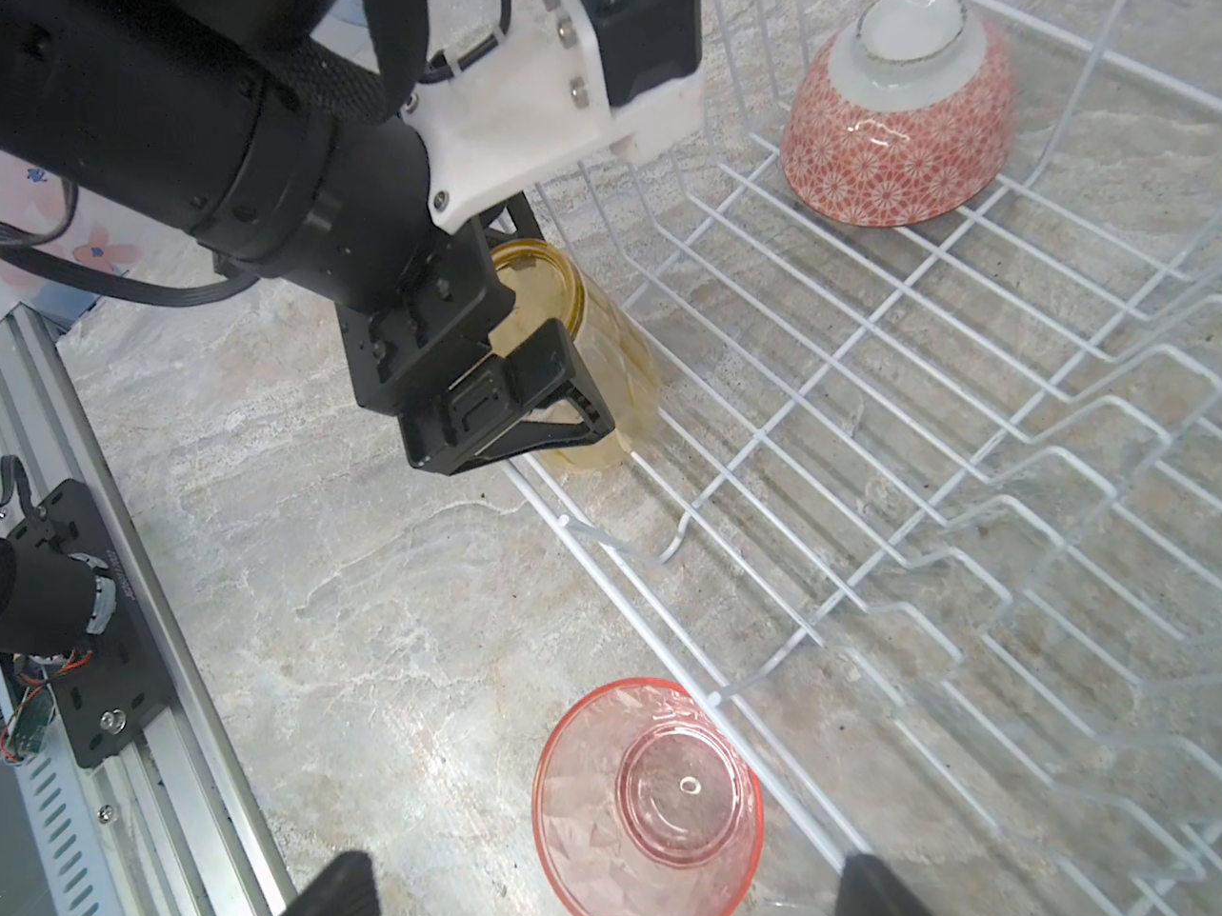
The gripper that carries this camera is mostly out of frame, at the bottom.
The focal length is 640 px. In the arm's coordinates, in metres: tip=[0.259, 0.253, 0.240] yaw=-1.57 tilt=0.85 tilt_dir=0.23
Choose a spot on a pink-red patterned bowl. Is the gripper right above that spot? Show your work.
Pink-red patterned bowl: at (897, 128)
Spot straight below the gripper: (718, 807)
Offset right in the picture ≈ 0.109 m
Offset up in the picture ≈ 0.282 m
Picture right, in the arm's axes = (cos(yaw), sin(yaw)) = (cos(-1.57), sin(-1.57)) = (0.001, -1.000)
Picture up, in the arm's axes = (-sin(yaw), cos(yaw)) = (1.000, 0.001)
Move = offset right × picture right + offset up × picture up = 0.109 × (0.001, -1.000) + 0.282 × (1.000, 0.001) = (0.282, -0.109) m
Goal = tip + move = (0.259, 0.253) + (0.282, -0.109) = (0.541, 0.144) m
Distance to move = √(0.282² + (-0.109)²) = 0.302 m
Lined up (within 0.02 m)? 0.302 ≥ 0.02, so no
